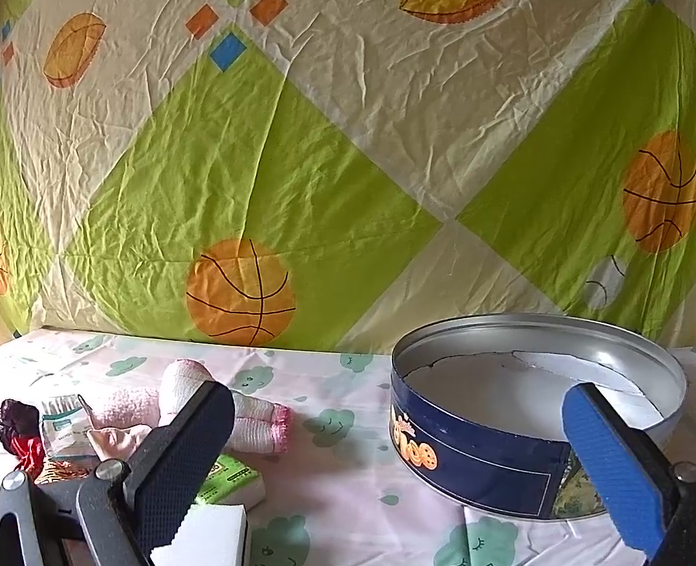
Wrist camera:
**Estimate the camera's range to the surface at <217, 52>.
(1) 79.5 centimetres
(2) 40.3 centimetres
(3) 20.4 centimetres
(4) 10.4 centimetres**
(2)

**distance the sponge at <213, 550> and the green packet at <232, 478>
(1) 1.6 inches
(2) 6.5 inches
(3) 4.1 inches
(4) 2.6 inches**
(4)

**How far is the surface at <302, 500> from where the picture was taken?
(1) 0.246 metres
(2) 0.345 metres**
(1)

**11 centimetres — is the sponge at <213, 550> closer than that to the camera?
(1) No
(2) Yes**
(1)

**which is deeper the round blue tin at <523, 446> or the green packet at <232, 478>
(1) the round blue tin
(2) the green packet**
(2)

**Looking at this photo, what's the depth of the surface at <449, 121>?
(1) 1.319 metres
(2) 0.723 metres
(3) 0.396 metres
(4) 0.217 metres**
(3)

